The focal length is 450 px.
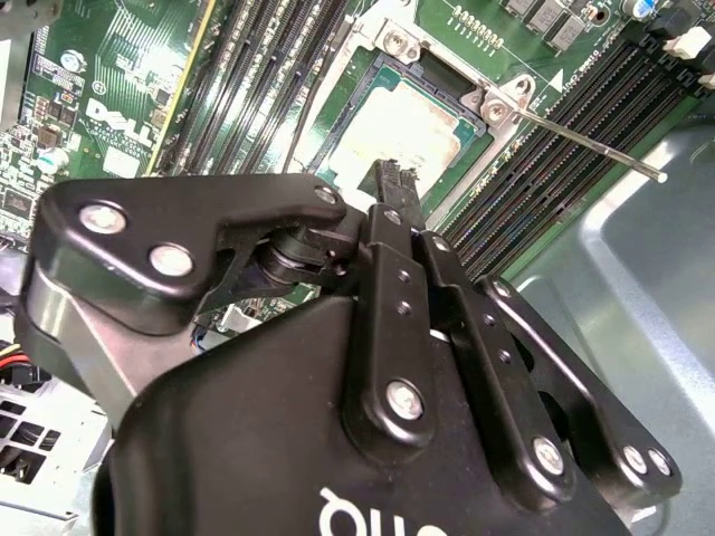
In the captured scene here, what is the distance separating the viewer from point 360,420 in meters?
0.064

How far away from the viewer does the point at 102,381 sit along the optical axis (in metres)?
0.068

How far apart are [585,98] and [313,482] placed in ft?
0.574

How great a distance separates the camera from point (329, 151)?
0.182 m

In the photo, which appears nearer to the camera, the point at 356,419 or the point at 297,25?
the point at 356,419

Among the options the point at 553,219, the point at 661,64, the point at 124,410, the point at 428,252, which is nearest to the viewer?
the point at 124,410

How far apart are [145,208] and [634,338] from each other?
0.532 ft

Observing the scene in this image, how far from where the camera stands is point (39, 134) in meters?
0.180

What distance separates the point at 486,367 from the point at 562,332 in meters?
0.118

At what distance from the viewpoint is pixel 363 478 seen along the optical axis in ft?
0.201

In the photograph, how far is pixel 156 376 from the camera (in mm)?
67

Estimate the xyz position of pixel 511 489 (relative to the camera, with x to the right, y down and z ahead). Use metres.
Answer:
(0.025, 0.036, 0.070)

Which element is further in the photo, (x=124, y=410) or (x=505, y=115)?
(x=505, y=115)

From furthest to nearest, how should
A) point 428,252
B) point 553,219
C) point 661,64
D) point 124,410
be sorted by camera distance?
point 553,219 → point 661,64 → point 428,252 → point 124,410

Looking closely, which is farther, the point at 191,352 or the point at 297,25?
the point at 297,25

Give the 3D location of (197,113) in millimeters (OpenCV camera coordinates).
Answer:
(-62, -60, 173)

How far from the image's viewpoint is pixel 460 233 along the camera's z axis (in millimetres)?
209

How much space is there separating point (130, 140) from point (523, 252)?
0.185 m

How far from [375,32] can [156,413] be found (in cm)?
14.8

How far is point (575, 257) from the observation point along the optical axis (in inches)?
7.80

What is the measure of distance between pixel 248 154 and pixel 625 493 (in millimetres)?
167

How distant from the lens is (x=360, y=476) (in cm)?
6.1

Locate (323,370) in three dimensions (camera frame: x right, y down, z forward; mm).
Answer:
(-5, 17, 74)
